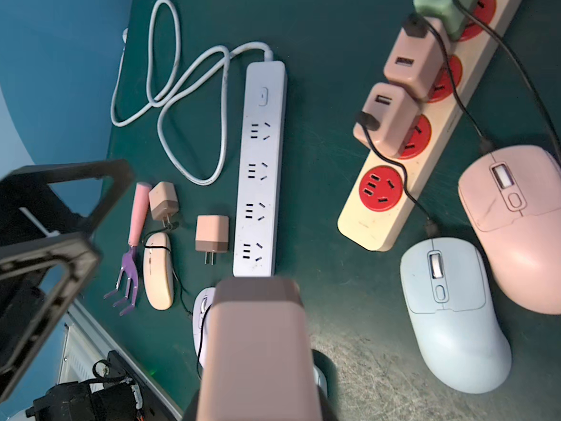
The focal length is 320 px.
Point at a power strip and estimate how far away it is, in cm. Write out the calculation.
Pixel: (266, 75)
Edges: (240, 167), (280, 170)
Apparent size = sqrt((280 - 240)^2 + (170 - 167)^2) = 40 px
True size: about 4.6 cm
Distance from the camera = focal length * true size / apparent size = 320 * 4.6 / 40 = 36.8 cm
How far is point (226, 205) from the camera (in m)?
0.434
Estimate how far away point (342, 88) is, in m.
0.334
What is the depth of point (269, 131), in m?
0.357
